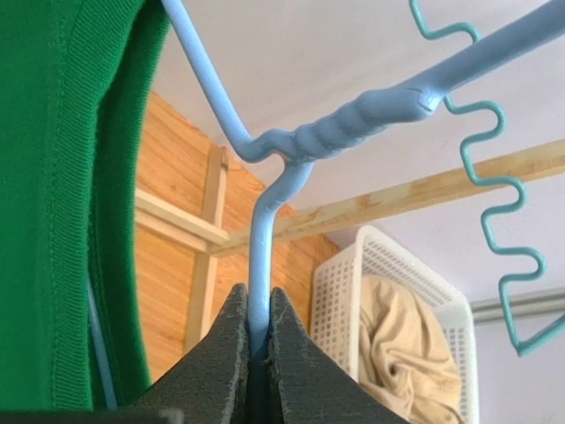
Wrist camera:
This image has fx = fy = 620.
Query: Camera-to-spot at pixel <333, 329> range, in centimeters?
Result: 79.6 centimetres
Query: What's the distance from my viewpoint to the spot at pixel <195, 131>, in centimeters?
Result: 76.6 centimetres
Query: Give me the direct distance from the spot at pixel <354, 115> to the spot at pixel <296, 356>. (Unit: centimeters)
Result: 4.8 centimetres
Query: Compute the depth of the spot at pixel <354, 115> in camera coordinates. (Unit: centimeters)
Result: 12.0 centimetres
Query: Which object has the greater depth, the spot at pixel <434, 257> or the spot at pixel <258, 266>?
Result: the spot at pixel <434, 257>
Query: I need the depth offset of the spot at pixel <360, 58> relative to the spot at pixel <296, 356>, please. (Unit: centimeters)
Result: 53.8 centimetres
Query: Tell me how far it is between the spot at pixel <195, 131> and the spot at pixel <360, 58>. (Unit: centimeters)
Result: 23.5 centimetres
